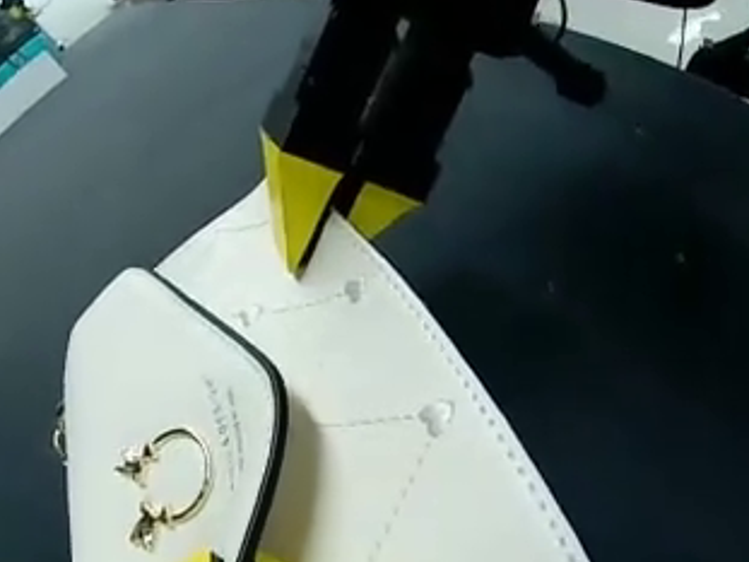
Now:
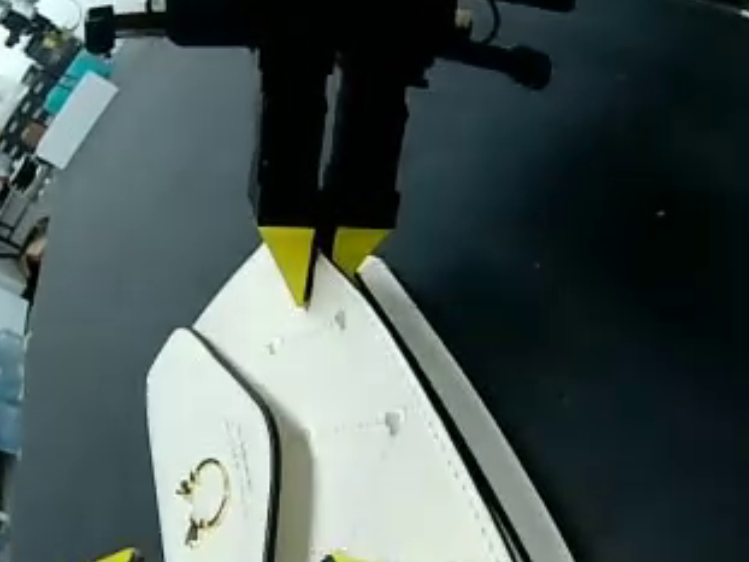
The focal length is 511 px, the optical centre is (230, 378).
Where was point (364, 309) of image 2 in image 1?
[392, 280]
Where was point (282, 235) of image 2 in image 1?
[304, 171]
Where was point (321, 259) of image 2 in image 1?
[334, 217]
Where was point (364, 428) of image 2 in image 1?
[392, 422]
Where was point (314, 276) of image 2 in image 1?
[320, 237]
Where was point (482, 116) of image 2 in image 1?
[489, 141]
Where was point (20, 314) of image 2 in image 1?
out of view
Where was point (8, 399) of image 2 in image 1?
out of view
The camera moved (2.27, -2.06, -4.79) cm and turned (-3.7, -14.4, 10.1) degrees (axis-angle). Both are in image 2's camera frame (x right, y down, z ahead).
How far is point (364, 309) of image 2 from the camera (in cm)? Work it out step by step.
Match in image 1: (392, 280)
Lens distortion: too large to triangulate
Depth ≈ 15.4 cm
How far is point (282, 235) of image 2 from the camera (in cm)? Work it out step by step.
Match in image 1: (304, 171)
Lens distortion: too large to triangulate
Depth ≈ 16.7 cm
